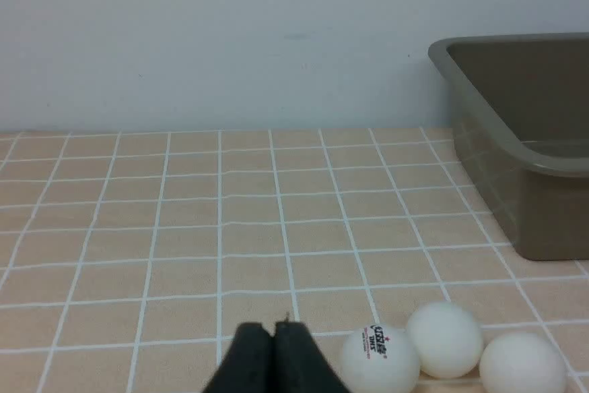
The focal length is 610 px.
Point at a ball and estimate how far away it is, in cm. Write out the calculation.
Pixel: (522, 366)
Edge pixels: (483, 383), (564, 363)
Size in the image = sqrt((564 - 483)^2 + (383 - 363)^2) = 83 px
True size ≈ 3.8 cm
Distance = focal length * true size / size in the image = 610 * 3.8 / 83 = 27.9 cm
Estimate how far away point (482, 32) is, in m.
0.54
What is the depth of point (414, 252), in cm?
41.3
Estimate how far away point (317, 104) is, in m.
0.57
